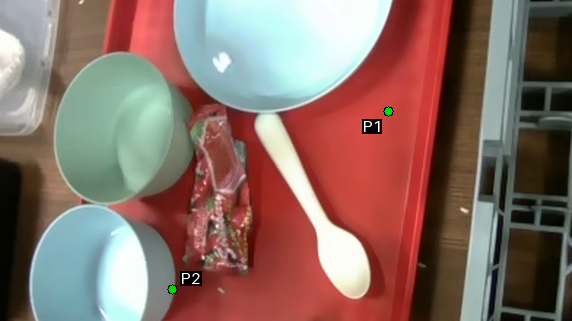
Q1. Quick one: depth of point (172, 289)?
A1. Looks like 0.390 m.

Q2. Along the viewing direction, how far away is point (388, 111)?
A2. Close to 0.337 m.

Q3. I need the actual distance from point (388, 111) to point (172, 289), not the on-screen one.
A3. Roughly 0.222 m in a straight line.

